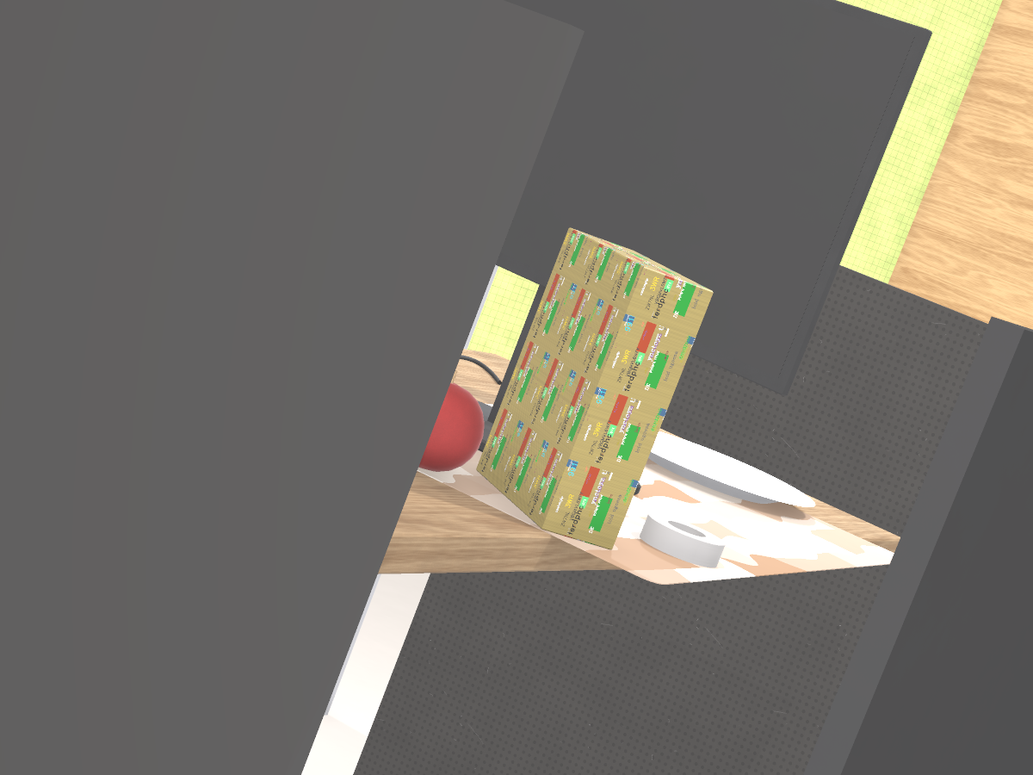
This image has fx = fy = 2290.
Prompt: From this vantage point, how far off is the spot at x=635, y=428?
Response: About 1.69 m.

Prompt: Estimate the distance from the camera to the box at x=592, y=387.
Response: The box at x=592, y=387 sits about 1.67 m away.

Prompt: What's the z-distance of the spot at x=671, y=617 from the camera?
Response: It's 2.60 m away.

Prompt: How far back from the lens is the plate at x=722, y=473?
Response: Depth: 2.34 m.

